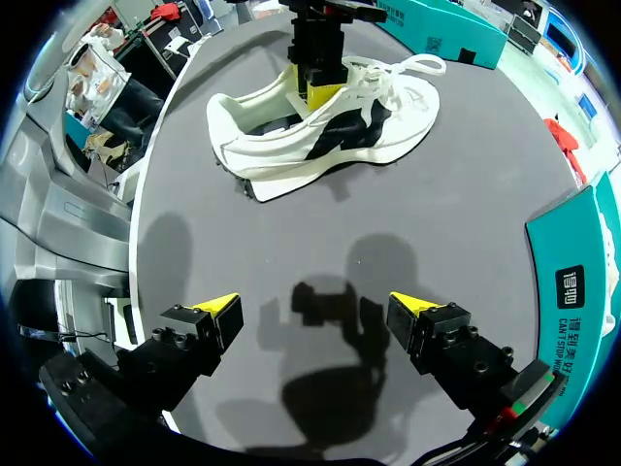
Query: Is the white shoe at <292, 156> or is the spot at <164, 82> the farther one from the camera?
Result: spot at <164, 82>
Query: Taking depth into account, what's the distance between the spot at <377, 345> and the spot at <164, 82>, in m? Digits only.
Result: 1.881
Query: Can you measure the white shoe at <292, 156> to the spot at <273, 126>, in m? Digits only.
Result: 0.064
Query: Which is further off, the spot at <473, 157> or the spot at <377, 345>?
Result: spot at <473, 157>
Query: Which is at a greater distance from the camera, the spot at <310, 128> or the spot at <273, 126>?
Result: spot at <273, 126>
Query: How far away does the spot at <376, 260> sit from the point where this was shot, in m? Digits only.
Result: 0.204
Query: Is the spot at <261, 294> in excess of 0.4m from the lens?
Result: Nope.
